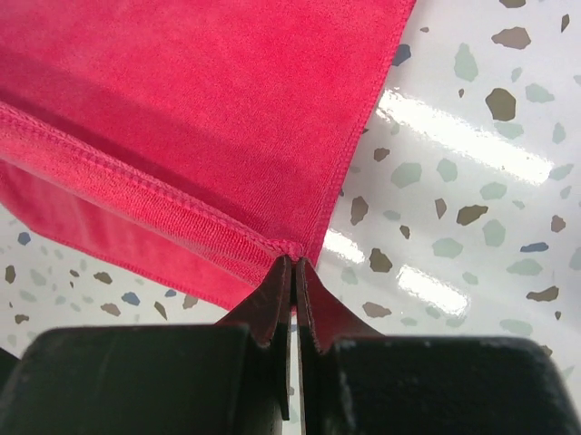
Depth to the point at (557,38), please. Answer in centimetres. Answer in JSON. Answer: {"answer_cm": 20.5}
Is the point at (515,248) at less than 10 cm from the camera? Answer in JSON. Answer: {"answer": false}
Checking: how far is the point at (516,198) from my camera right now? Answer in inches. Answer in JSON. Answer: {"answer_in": 9.0}
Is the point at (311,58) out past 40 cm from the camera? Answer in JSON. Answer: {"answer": false}
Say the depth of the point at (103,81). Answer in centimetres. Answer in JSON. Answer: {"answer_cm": 19.8}
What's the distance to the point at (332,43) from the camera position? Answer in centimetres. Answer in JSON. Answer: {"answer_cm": 21.2}
